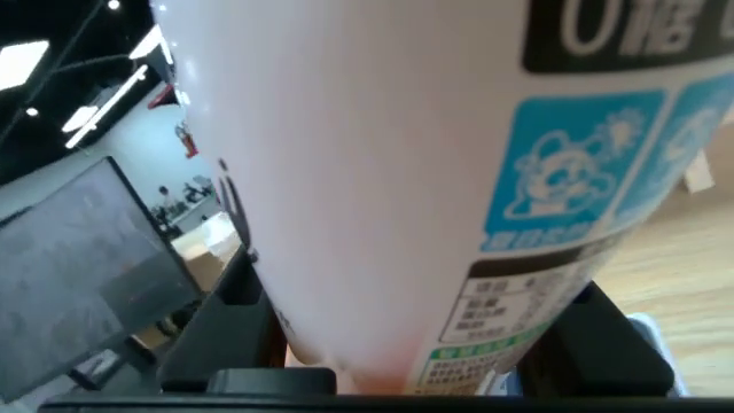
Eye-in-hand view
In this picture, how far from the camera is the spot at pixel (103, 69)?
=> 3221 mm
please estimate depth for the spot at pixel (665, 230)
=> 360 mm
How much farther away does the spot at pixel (607, 372) sit than the spot at pixel (252, 69)?
=> 25 mm
the spot at pixel (397, 359) or the spot at pixel (677, 306) nearer to camera
=> the spot at pixel (397, 359)
Next, the distance between the spot at pixel (252, 69) and the spot at pixel (103, 69).
=> 4063 mm
I need the actual distance from the spot at pixel (397, 359) to the spot at pixel (677, 306), not the on-screen one.
=> 332 mm
How far back from the lens is the spot at pixel (25, 60)?
=> 2589 mm
